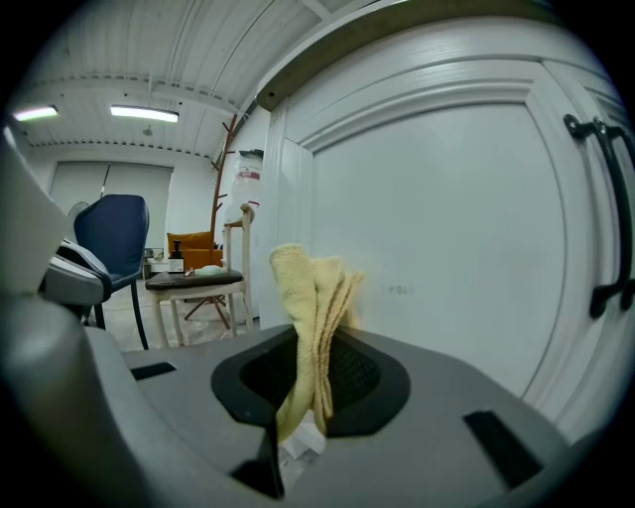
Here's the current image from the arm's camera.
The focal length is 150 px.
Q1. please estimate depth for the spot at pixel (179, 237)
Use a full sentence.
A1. The distance from the camera to the spot at pixel (179, 237) comes out to 48.4 in.

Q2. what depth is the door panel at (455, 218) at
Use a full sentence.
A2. The door panel at (455, 218) has a depth from the camera of 2.7 in.

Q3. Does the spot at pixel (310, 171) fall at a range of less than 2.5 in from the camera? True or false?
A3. False

